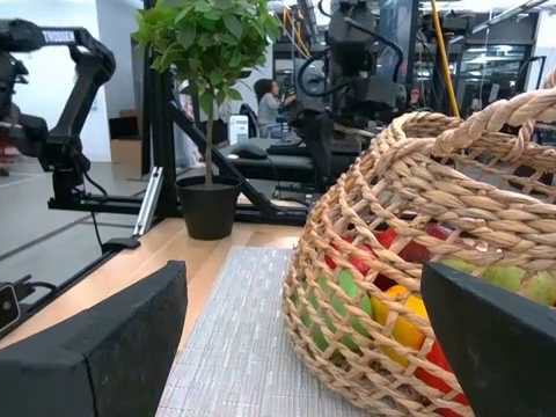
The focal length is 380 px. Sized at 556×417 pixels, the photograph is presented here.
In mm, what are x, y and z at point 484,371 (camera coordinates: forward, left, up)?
(82, -45, -36)

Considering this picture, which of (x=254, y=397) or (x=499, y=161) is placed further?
(x=499, y=161)

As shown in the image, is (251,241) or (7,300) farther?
(251,241)

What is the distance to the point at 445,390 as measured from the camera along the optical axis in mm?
243

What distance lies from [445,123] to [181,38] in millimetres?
385

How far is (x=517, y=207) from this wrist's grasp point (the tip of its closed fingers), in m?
0.158

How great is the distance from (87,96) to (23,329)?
0.530 meters

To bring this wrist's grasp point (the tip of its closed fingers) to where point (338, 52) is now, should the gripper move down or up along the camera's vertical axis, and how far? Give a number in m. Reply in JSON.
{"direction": "up", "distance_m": 0.232}

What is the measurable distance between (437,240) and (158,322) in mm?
197

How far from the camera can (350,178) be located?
1.050 feet

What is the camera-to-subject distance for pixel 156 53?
63.1 centimetres

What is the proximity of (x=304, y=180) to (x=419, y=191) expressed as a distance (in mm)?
868

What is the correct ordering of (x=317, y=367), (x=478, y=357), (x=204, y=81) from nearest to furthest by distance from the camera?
(x=478, y=357)
(x=317, y=367)
(x=204, y=81)

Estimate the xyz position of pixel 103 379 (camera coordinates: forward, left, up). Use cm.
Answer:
(6.1, 2.9, -2.8)

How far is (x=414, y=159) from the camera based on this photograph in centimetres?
25.9

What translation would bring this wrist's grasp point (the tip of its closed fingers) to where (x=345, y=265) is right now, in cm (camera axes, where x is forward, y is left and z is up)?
(16.5, -4.0, -2.3)

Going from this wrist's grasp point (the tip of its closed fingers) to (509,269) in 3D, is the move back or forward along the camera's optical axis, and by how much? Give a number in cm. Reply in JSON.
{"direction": "forward", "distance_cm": 10.5}

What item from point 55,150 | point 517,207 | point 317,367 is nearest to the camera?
point 517,207

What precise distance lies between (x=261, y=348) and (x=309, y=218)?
14.6 cm

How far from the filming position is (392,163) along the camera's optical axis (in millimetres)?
274

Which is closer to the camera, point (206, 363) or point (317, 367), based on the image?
point (317, 367)

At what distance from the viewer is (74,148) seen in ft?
2.576

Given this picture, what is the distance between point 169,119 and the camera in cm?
71.7

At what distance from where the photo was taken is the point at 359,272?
0.266 meters

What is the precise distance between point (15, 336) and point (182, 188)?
1.081ft

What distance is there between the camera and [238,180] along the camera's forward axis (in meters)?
0.734

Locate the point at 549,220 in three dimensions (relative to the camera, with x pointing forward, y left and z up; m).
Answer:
(0.196, -0.143, -0.006)
